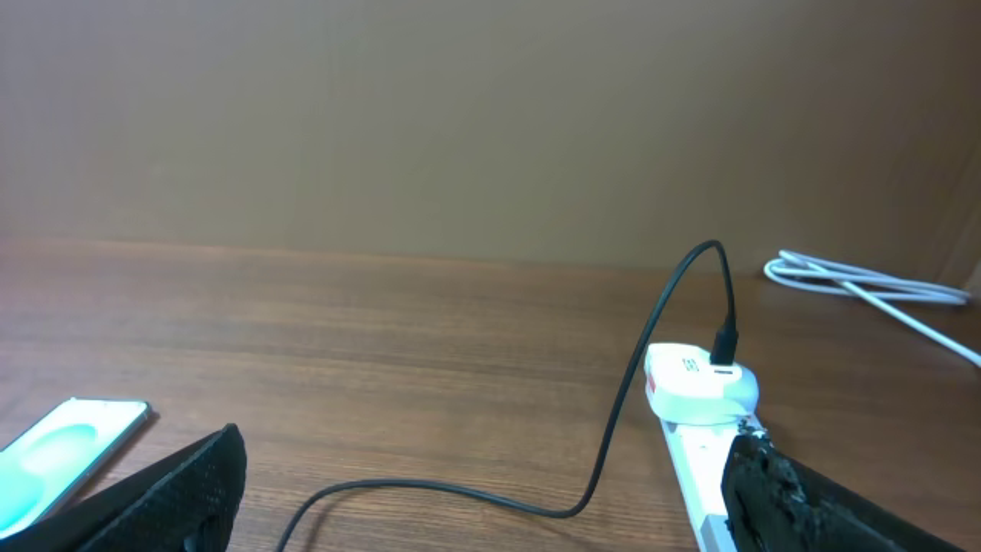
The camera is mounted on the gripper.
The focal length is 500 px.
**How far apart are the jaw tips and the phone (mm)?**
Around 369 mm, I'd say.

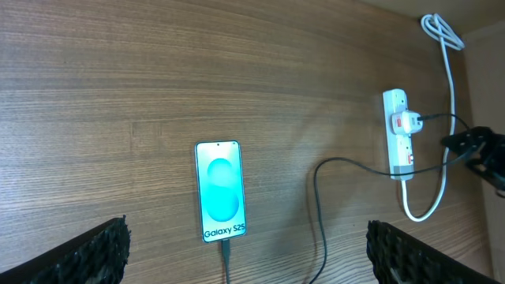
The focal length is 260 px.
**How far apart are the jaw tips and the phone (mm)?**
Around 293 mm, I'd say.

